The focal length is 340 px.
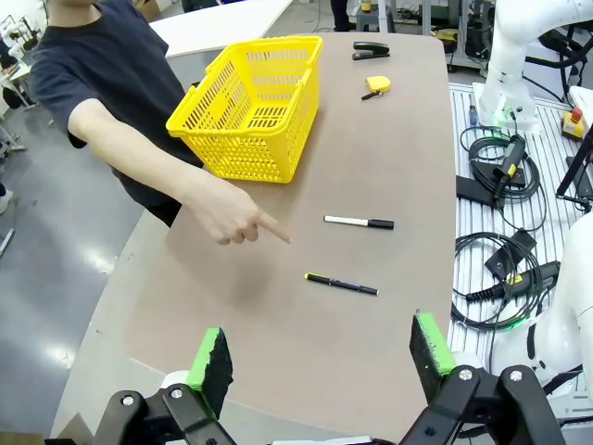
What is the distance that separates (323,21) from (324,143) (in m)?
3.055

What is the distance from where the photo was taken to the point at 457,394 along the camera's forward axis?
3.15 inches

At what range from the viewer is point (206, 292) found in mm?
624

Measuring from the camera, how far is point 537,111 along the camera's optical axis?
89.0cm

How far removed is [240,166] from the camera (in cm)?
69.3

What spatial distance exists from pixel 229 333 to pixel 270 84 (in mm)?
627

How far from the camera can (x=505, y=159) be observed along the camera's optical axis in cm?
76.6

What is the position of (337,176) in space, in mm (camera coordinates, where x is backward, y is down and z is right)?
(-711, -104, 92)

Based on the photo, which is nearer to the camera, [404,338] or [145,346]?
[404,338]

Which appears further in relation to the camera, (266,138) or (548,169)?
(548,169)

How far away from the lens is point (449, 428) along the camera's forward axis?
6.9 cm

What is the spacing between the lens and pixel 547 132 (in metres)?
0.843

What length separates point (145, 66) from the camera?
70.0cm

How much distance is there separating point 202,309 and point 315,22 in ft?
11.241

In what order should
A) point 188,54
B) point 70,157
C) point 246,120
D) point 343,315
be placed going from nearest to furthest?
point 343,315
point 246,120
point 188,54
point 70,157

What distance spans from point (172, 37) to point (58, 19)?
1.100m

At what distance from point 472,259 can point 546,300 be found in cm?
20.4

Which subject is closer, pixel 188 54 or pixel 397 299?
pixel 397 299

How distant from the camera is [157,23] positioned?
1691 millimetres

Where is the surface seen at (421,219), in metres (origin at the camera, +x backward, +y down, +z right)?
(-0.618, -0.011, 0.244)

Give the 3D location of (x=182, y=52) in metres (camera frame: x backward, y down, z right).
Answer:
(-1.299, -0.766, -0.495)

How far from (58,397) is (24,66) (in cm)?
338.6

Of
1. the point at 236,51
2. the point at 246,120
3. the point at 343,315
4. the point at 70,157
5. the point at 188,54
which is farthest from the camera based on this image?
the point at 70,157
